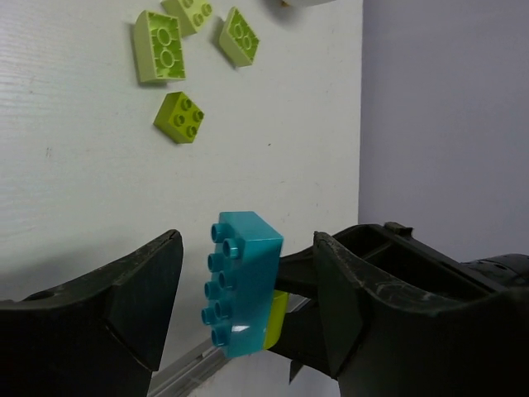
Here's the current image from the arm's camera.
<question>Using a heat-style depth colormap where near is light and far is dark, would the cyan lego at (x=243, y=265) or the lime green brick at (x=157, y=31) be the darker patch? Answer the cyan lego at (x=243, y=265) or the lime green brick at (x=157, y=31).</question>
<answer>the lime green brick</answer>
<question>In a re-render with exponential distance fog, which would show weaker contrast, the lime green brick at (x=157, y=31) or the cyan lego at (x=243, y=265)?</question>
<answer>the lime green brick</answer>
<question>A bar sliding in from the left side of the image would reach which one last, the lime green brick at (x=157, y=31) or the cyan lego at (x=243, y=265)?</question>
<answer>the cyan lego</answer>
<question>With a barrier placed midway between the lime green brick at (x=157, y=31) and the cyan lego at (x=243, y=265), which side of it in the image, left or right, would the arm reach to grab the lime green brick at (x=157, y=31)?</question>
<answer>left</answer>
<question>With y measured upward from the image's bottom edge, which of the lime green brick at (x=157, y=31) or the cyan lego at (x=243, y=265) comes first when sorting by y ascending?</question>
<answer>the cyan lego</answer>
